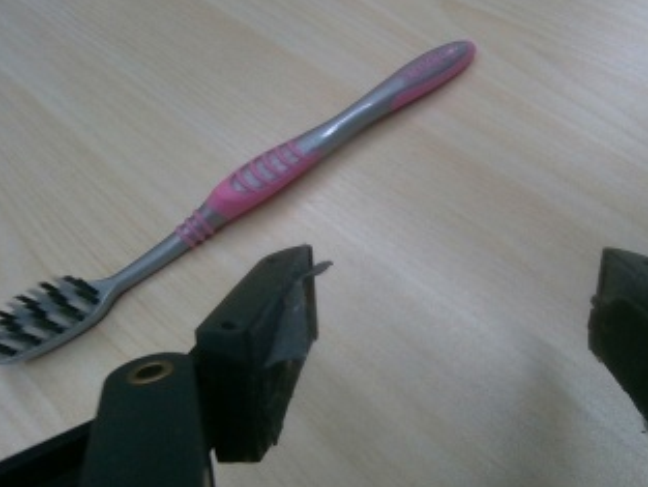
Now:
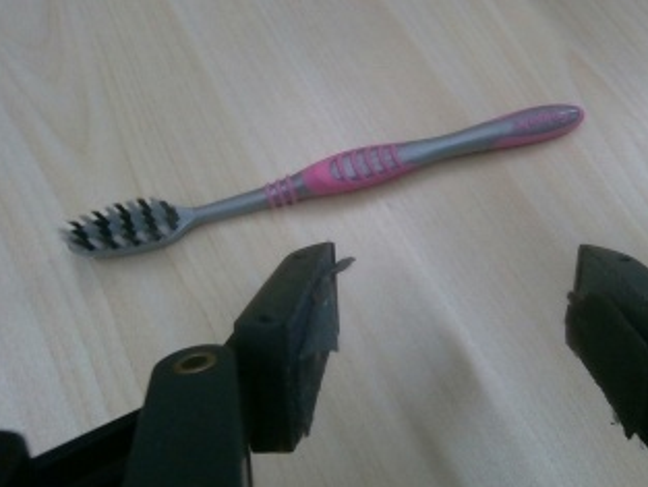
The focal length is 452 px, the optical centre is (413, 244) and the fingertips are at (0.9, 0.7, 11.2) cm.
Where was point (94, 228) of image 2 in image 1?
[1, 328]
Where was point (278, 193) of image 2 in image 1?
[191, 231]
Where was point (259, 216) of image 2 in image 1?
[183, 260]
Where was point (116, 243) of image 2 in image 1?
[34, 336]
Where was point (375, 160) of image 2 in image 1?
[276, 161]
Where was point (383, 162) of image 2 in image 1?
[285, 160]
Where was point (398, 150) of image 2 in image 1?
[296, 143]
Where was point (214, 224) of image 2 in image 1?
[140, 285]
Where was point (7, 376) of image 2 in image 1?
out of view
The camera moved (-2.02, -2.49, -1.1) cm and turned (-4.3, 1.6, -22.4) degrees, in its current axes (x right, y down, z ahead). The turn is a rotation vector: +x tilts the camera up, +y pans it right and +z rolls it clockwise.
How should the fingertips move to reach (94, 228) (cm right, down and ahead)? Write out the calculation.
Match in image 1: (1, 328)
Lens distortion: small
Without the rotation = (1, 328) rotated by (4.3, -1.6, 22.4) degrees = (-18, 126)
Shift in x = -18 - 94 = -112 px
Pixels from centre = -18 - 413 = -431 px
Depth = (focal length * move right - pixels from centre * move ahead) / shift = (452 * (-2.02) - (-431) * (-1.1)) / (-112) = (-913.04 - 474.1) / (-112) = -1387.14 / (-112) = 12.4 cm
Right of the camera ~ -8.9 cm
Down from the camera ~ -0.4 cm
From the fingertips = (right, down, depth) - fingertips = (-8.9, -0.4, 12.4) - (0.9, 0.7, 11.2) = (-9.8, -1.1, 1.2) cm
Would the fingertips close on that exact spot? no
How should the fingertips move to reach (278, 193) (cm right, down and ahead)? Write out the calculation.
Match in image 1: (191, 231)
Lens distortion: small
Without the rotation = (191, 231) rotated by (4.3, -1.6, 22.4) degrees = (202, 109)
Shift in y = 109 - 193 = -84 px
Pixels from centre = 109 - 244 = -135 px
Depth = (focal length * move down - pixels from centre * move ahead) / shift = (452 * (-2.49) - (-135) * (-1.1)) / (-84) = (-1125.48 - 148.5) / (-84) = -1273.98 / (-84) = 15.2 cm
Right of the camera = (x - centre x) * depth / focal length = (278 - 413) * 15.2 / 452 = -4.5 cm
Down from the camera = (y - centre y) * depth / focal length = (193 - 244) * 15.2 / 452 = -1.7 cm
From the fingertips = (right, down, depth) - fingertips = (-4.5, -1.7, 15.2) - (0.9, 0.7, 11.2) = (-5.4, -2.4, 4.0) cm
Would the fingertips close on that exact spot? no
